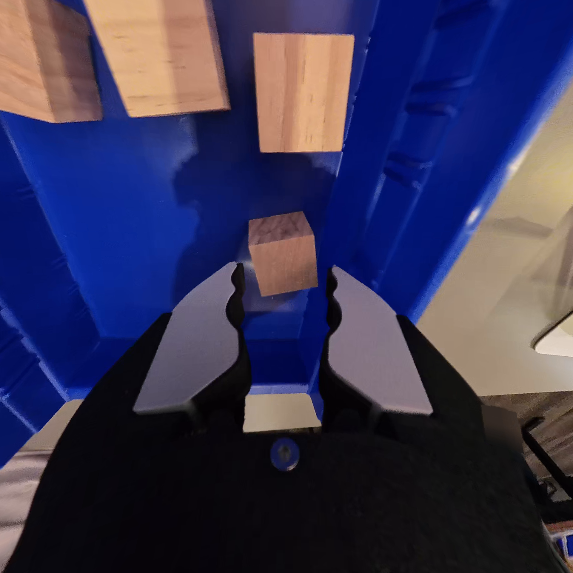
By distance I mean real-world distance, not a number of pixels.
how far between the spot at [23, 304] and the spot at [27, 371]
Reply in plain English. Straight-line distance, the spot at [23, 304] to the spot at [27, 371]: 44 mm.
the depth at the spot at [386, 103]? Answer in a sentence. The photo places the spot at [386, 103] at a depth of 109 mm.
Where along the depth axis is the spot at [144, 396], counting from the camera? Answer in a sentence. From where the picture was taken, the spot at [144, 396] is about 62 mm away.
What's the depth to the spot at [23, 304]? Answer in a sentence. In camera coordinates, the spot at [23, 304] has a depth of 143 mm.
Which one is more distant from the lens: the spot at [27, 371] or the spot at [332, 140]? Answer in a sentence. Of the spot at [27, 371] and the spot at [332, 140], the one with the larger depth is the spot at [27, 371].
